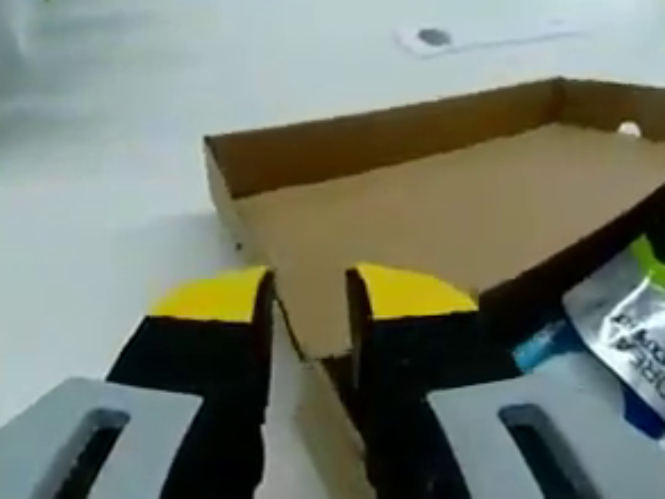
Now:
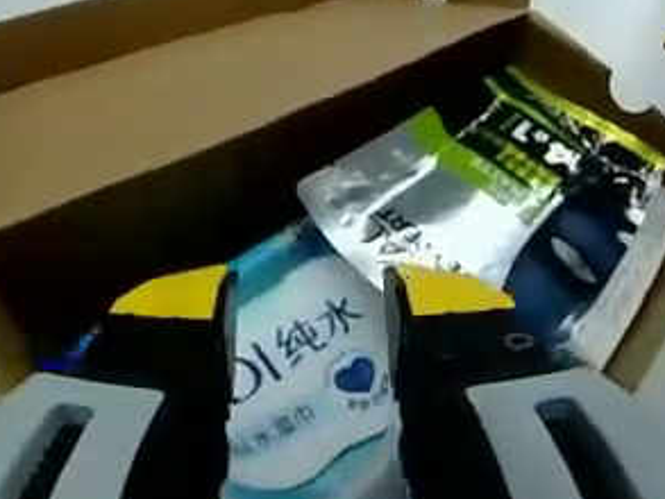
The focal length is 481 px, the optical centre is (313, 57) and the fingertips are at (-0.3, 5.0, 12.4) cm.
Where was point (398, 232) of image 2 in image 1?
[628, 331]
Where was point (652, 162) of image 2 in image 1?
out of view
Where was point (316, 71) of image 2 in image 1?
[564, 205]
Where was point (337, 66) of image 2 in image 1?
[581, 202]
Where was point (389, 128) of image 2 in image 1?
[618, 251]
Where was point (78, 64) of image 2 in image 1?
[334, 174]
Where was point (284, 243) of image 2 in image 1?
[543, 343]
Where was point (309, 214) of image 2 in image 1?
[569, 319]
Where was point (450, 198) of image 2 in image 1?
[660, 305]
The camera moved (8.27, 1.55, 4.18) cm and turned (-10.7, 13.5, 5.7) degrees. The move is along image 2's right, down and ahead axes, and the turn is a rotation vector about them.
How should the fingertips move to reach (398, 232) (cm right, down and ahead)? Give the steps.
Same point in image 1: (628, 331)
Lens distortion: too large to triangulate
Estimated depth ≈ 17.1 cm
Right of the camera ≈ 3.2 cm
Down from the camera ≈ 6.6 cm
Offset = (right, down, depth) − fingertips = (3.2, 6.6, 17.1) − (-0.3, 5.0, 12.4) = (3.5, 1.6, 4.7) cm
Between the fingers? no
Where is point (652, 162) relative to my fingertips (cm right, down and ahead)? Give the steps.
Same point in image 1: out of view, so can't triangulate
Estimated depth ≈ 19.7 cm
Right of the camera ≈ 17.3 cm
Down from the camera ≈ 5.4 cm
Offset = (right, down, depth) − fingertips = (17.3, 5.4, 19.7) − (-0.3, 5.0, 12.4) = (17.6, 0.4, 7.3) cm
Between the fingers? no
